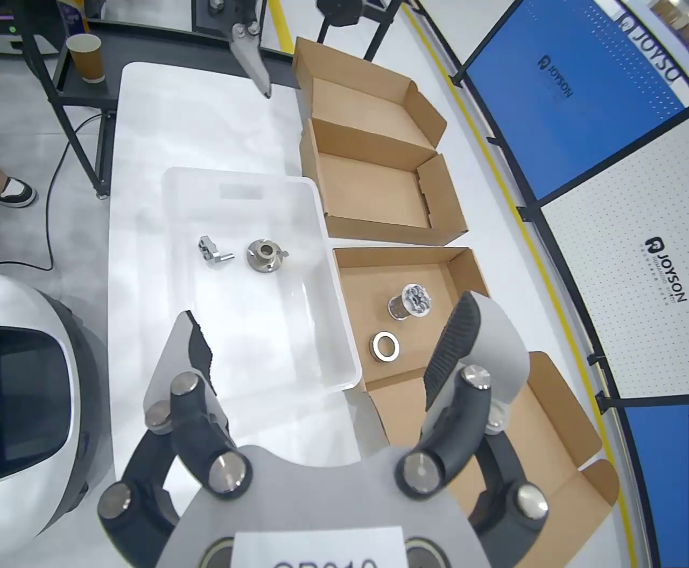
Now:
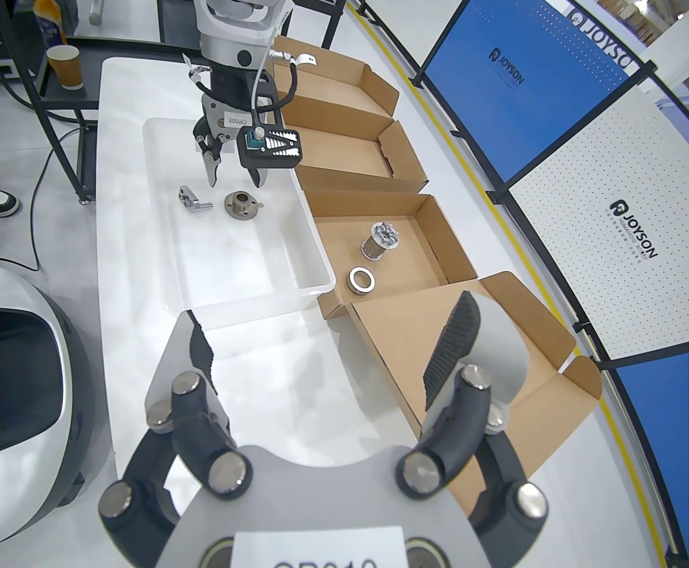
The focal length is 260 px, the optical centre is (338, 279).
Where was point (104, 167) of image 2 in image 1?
[118, 210]
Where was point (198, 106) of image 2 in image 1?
[224, 129]
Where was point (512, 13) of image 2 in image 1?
[568, 20]
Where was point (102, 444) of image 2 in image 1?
[105, 453]
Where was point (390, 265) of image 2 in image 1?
[417, 325]
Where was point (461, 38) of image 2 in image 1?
[509, 39]
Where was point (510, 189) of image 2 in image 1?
[542, 208]
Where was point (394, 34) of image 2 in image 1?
[437, 26]
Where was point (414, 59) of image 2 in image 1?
[457, 56]
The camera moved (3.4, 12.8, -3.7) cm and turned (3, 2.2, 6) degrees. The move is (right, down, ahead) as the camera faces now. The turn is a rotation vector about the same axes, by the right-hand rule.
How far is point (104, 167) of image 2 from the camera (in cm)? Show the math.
Match in image 1: (118, 210)
Lens distortion: too large to triangulate
Estimated depth ≈ 37.7 cm
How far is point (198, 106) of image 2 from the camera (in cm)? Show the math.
Match in image 1: (224, 129)
Lens distortion: too large to triangulate
Estimated depth ≈ 49.6 cm
